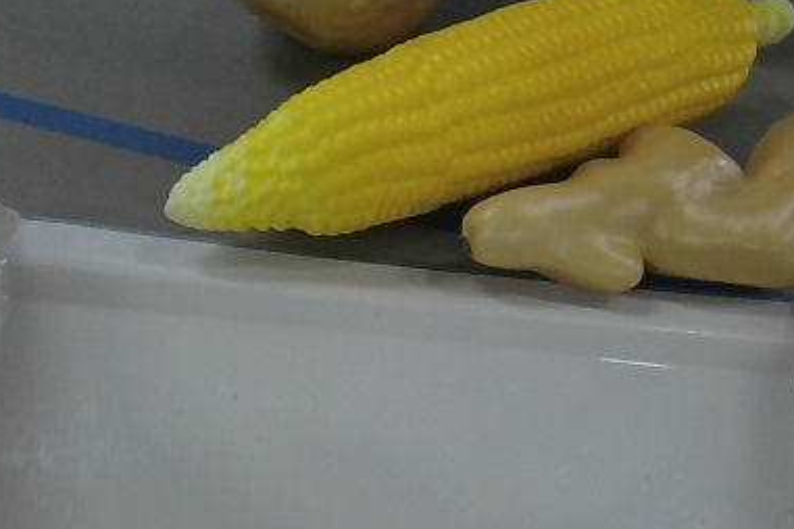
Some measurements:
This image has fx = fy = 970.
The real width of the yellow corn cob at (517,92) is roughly 4.3 cm.
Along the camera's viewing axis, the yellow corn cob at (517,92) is 25.0 cm out.
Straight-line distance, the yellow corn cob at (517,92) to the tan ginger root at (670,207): 5.0 cm.
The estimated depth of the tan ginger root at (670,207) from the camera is 25.7 cm.
